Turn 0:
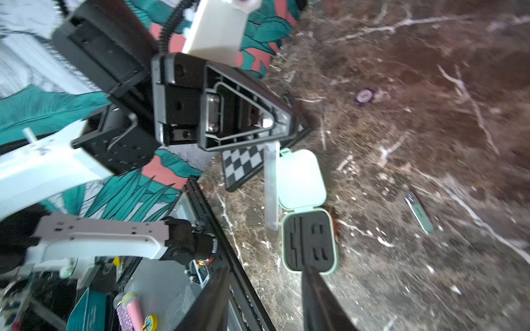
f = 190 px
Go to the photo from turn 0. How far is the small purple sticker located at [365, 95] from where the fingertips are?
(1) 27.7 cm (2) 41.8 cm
2
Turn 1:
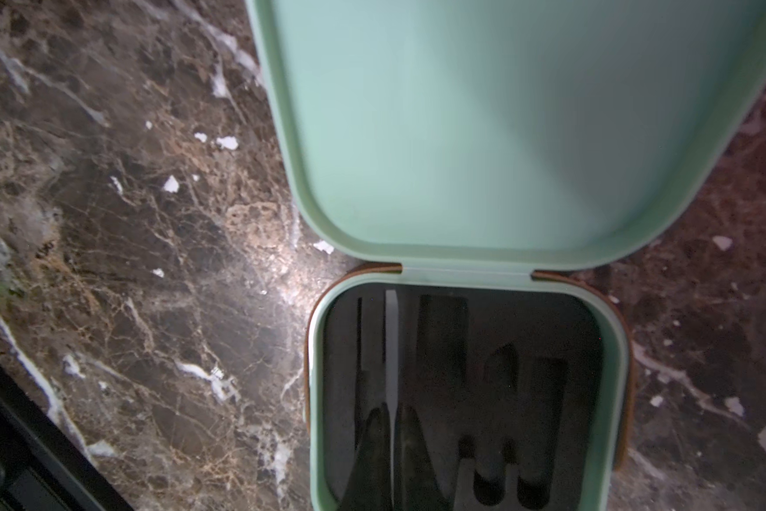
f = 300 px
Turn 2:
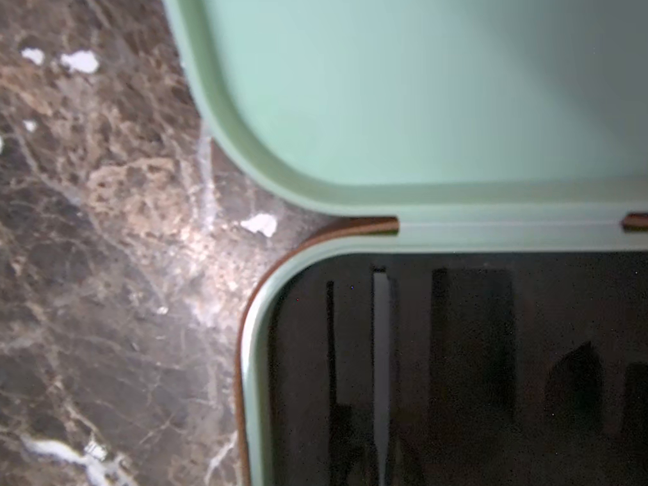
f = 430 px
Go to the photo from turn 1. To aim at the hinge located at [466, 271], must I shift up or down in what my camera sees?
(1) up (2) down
1
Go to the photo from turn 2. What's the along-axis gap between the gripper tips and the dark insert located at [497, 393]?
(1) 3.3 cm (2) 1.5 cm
2
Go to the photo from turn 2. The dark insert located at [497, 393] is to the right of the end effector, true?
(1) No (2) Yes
2
